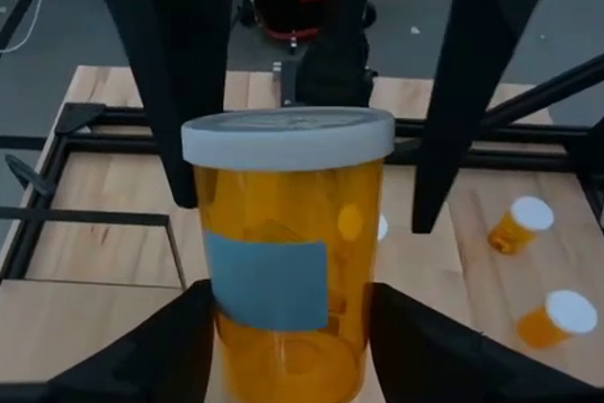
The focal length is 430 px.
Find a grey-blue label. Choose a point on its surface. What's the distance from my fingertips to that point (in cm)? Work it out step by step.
Where the fingertips would meet: at (296, 307), depth: about 11.0 cm
Grey-blue label: at (268, 275), depth: about 8.7 cm
Ahead = object depth - fingertip depth = 8.7 - 11.0 = -2.3 cm
Right of the fingertips: about -0.8 cm
Down from the fingertips: about -1.0 cm
Straight-line distance = sqrt(ahead^2 + right^2 + down^2) = sqrt((-2.3)^2 + (-0.8)^2 + (-1.0)^2) = 2.6 cm
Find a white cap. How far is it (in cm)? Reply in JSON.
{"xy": [290, 138], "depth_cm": 7.5}
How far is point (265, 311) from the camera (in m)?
0.090
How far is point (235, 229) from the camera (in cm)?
8.6
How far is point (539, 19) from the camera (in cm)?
221.4
